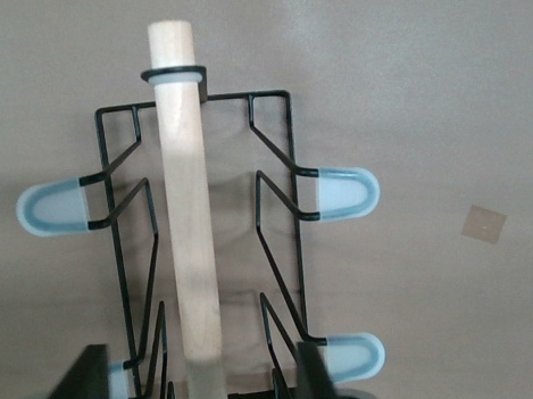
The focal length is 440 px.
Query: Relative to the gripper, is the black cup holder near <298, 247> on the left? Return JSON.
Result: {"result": false}
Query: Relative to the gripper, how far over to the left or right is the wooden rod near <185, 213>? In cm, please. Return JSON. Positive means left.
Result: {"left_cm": 0.5}
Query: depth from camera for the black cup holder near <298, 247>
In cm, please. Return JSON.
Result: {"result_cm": 32.4}
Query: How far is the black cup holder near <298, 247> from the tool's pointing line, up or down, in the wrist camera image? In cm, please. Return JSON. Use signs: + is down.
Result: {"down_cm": -1.0}
